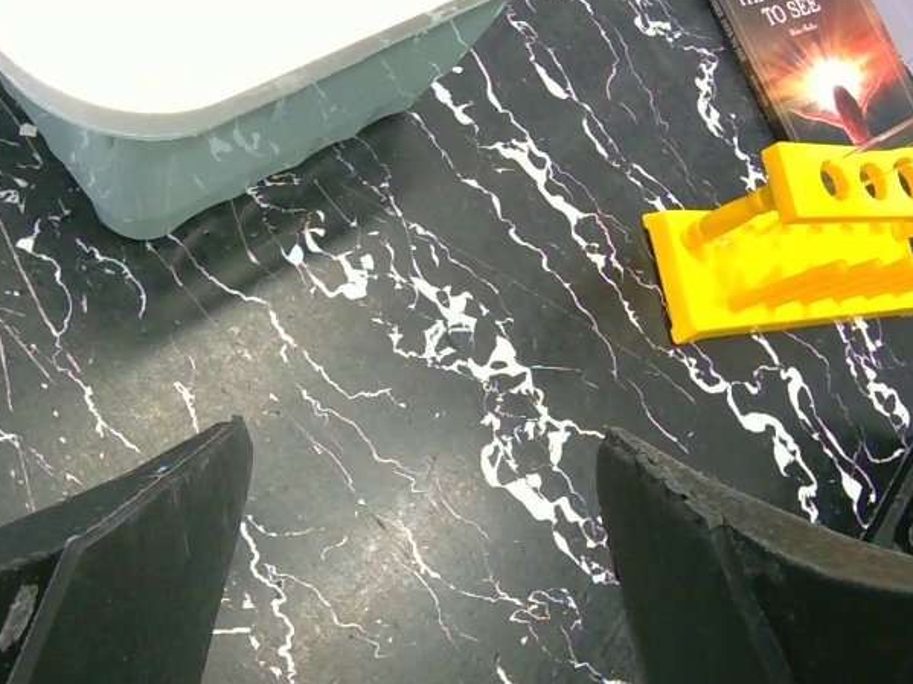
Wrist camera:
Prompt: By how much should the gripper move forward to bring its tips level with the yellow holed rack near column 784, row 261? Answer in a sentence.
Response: Counting only the direction the gripper points, the yellow holed rack is ahead of the jaw tips by 8.3 in.

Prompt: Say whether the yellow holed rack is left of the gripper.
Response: No.

